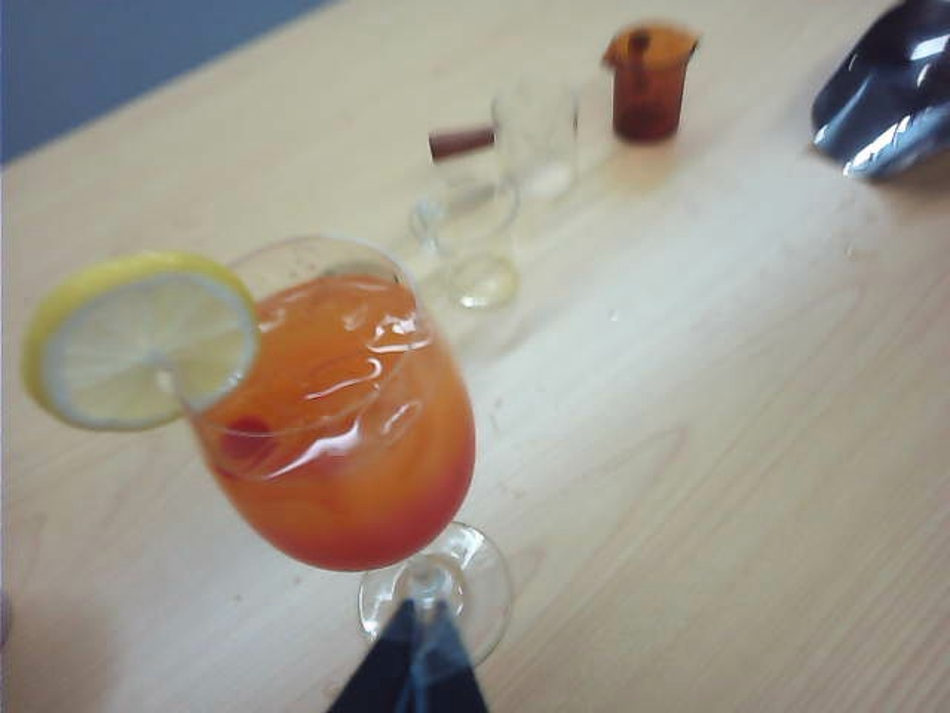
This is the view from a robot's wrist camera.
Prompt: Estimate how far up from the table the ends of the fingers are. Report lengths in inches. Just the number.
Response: 9.0

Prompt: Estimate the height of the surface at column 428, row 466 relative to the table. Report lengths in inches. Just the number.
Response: 6.5

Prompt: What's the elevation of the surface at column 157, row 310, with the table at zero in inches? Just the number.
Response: 8.5

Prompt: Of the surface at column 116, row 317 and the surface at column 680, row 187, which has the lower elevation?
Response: surface at column 680, row 187

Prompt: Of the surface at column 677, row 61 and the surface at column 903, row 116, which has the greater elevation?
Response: surface at column 677, row 61

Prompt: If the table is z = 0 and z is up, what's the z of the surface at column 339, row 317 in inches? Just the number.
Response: 7.4

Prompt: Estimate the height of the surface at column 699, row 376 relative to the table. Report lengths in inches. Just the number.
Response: 0.0

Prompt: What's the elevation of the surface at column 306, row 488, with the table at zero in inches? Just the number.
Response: 7.0

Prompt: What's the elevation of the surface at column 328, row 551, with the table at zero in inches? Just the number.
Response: 6.0

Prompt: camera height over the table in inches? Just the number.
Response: 12.8

